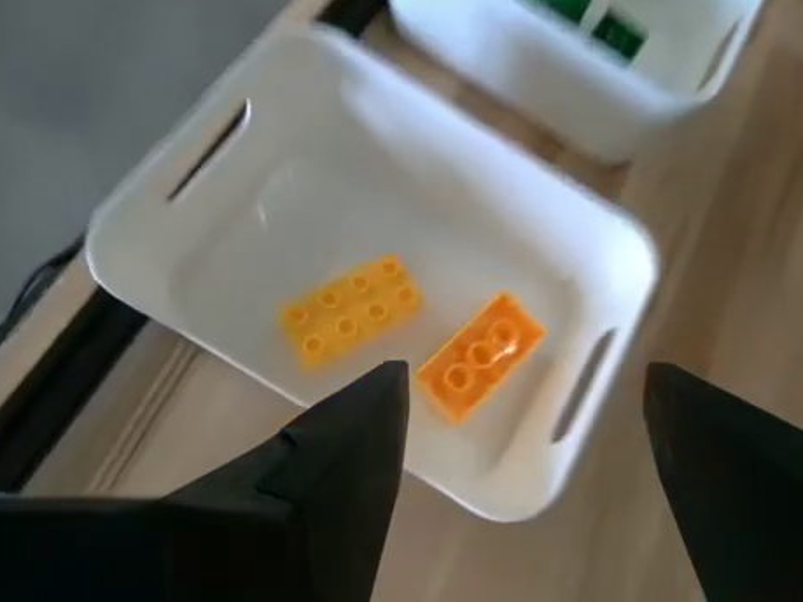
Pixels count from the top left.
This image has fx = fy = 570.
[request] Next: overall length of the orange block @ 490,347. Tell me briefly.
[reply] Somewhere around 2.5 inches.
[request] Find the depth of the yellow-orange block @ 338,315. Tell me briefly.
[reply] Somewhere near 10.4 inches.
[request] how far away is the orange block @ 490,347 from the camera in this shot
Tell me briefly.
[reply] The orange block @ 490,347 sits about 10.8 inches away.
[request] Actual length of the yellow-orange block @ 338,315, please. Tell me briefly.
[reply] Roughly 2.5 inches at its longest.
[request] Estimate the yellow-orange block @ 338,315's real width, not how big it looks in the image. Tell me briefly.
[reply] Somewhere near 1.3 inches.
